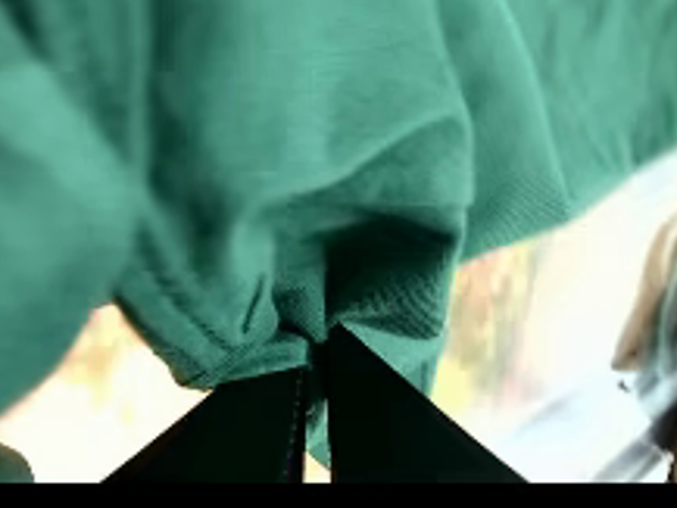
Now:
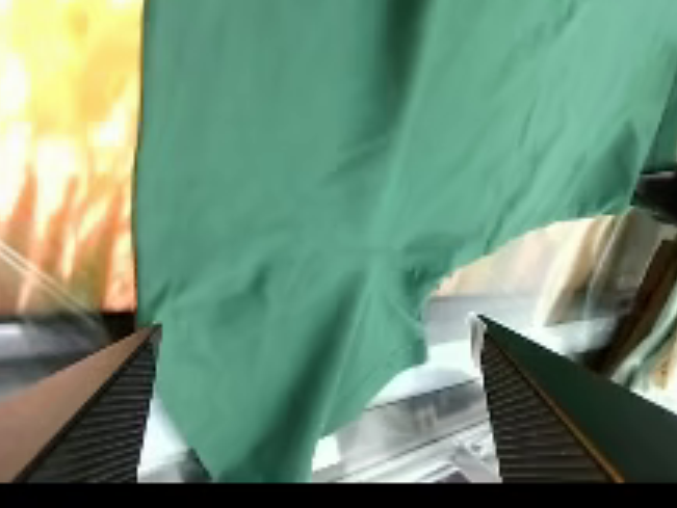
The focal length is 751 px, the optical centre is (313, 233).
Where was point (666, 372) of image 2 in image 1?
out of view
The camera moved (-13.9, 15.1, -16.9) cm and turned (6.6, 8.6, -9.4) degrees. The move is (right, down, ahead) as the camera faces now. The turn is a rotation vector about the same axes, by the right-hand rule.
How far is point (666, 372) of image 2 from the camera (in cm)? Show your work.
In image 1: out of view, so can't triangulate
Estimated depth ~ 89.0 cm
